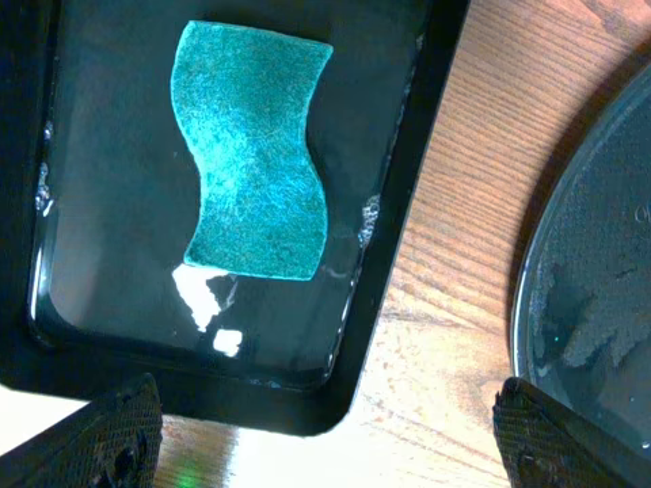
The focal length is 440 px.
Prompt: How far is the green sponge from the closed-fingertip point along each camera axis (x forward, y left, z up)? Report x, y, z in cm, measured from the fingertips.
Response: (11.6, 3.8, 11.7)

